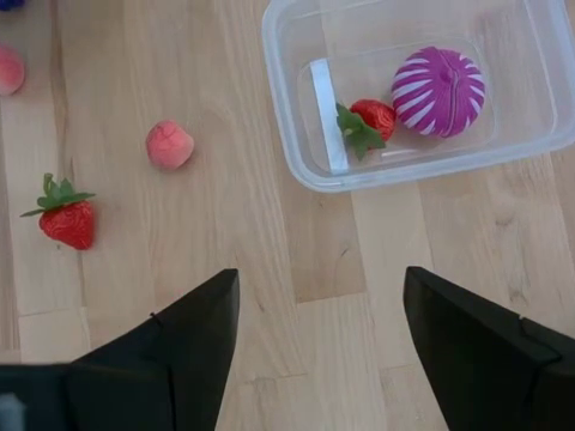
> Could you estimate how far the tub at pixel 294,162 is from the camera, in millimetres?
~215 mm
> What's the camera's distance to the point at 272,205, in millimetres?
~265 mm
> How much greater is the camera distance to the point at 532,96 than to the purple striped fruit at pixel 440,91, in millimetres?
~44 mm
> What's the z-distance of the small strawberry at pixel 369,120 from the camera, in millimetres?
~241 mm
> How far back from the lens is the point at 394,256, in millimetres?
~262 mm
> From the camera, how far is the point at 146,311, in millimetres?
~259 mm
